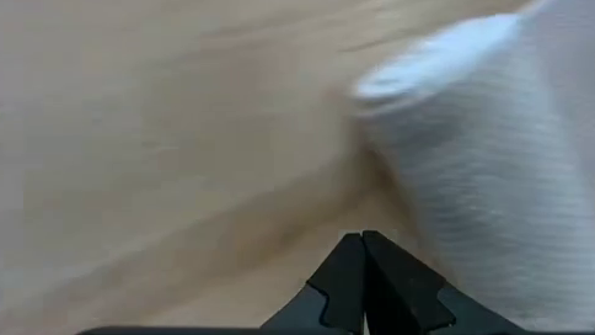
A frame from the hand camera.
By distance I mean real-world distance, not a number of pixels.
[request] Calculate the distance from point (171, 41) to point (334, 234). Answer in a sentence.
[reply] The distance separating point (171, 41) and point (334, 234) is roughly 6.9 cm.
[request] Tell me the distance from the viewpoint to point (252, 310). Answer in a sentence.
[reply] The distance between the camera and point (252, 310) comes out to 11.8 cm.
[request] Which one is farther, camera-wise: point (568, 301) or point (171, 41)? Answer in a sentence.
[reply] Of point (568, 301) and point (171, 41), the one sitting further away is point (568, 301).
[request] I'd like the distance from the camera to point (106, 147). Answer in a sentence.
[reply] The camera sees point (106, 147) at a depth of 10.3 cm.
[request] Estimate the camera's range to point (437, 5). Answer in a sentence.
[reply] From where the picture was taken, point (437, 5) is about 11.4 cm away.
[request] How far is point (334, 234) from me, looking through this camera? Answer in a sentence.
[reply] Point (334, 234) has a depth from the camera of 12.0 cm.
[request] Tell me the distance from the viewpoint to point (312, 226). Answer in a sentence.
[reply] Point (312, 226) lies at roughly 11.8 cm from the camera.
